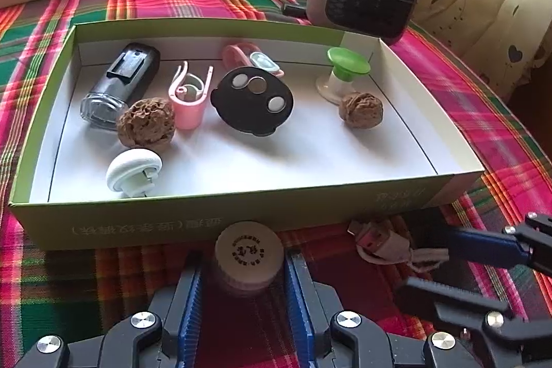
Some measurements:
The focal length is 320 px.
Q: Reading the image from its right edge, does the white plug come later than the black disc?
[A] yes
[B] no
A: [A]
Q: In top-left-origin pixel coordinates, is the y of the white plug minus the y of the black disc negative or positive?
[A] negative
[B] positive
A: [B]
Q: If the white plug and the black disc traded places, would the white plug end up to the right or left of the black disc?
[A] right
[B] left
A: [A]
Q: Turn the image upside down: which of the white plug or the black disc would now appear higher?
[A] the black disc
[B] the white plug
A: [B]
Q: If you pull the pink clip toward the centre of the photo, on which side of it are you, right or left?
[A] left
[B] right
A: [B]
